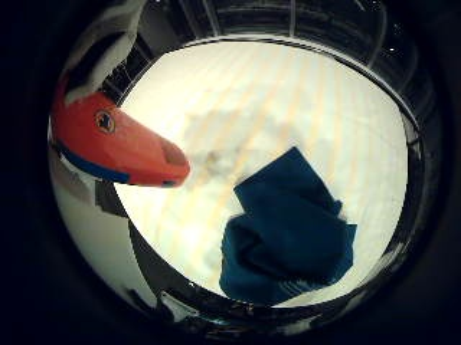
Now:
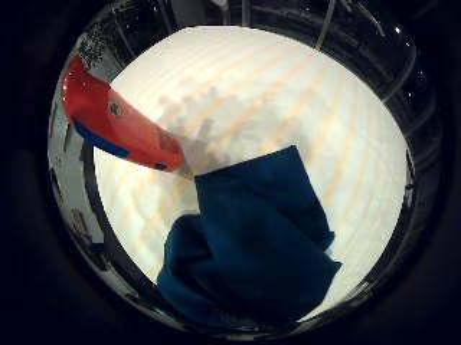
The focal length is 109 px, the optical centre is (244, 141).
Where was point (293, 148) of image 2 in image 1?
[295, 149]
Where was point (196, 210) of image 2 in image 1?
[240, 212]
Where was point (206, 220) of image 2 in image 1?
[251, 216]
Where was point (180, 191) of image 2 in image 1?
[223, 203]
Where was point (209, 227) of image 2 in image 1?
[255, 218]
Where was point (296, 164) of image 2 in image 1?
[299, 159]
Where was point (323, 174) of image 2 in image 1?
[322, 160]
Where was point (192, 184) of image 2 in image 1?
[230, 195]
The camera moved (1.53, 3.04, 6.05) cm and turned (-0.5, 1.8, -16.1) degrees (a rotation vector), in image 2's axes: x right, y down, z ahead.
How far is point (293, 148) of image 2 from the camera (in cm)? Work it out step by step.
In image 1: (295, 149)
Lens distortion: small
Without the rotation = (295, 149) rotated by (0.5, -1.8, 16.1) degrees = (287, 161)
Disparity in y = 161 − 148 = 13 px
Pixels from centre = 161 − 141 = 20 px
Depth = (focal length × move down − pixels from centre × move ahead) / disparity = (109 × 3.04 − 20 × 6.05) / 13 = (331.36 − 121) / 13 = 210.36 / 13 = 16.2 cm
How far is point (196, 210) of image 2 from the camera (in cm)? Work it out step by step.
In image 1: (240, 212)
Lens distortion: too large to triangulate
Depth ≈ 13.8 cm
